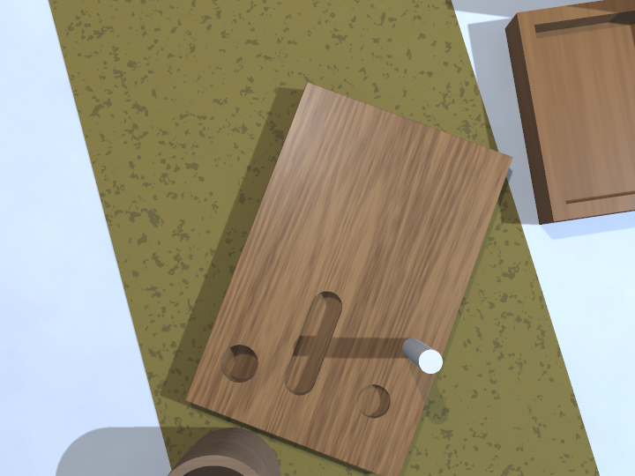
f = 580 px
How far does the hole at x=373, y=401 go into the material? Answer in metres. 0.004
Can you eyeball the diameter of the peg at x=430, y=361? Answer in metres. 0.010
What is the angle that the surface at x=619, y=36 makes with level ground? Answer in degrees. 0
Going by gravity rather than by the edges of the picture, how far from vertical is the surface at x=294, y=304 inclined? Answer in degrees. 90
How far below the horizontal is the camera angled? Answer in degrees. 86
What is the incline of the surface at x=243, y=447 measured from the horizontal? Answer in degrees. 89
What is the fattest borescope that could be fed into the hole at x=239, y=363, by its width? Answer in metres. 0.019
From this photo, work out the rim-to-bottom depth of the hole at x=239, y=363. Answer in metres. 0.012
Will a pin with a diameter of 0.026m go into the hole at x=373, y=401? Nope.
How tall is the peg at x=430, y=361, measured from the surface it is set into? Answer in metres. 0.049
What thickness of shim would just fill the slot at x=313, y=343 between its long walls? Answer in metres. 0.016
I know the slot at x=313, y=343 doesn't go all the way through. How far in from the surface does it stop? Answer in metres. 0.007
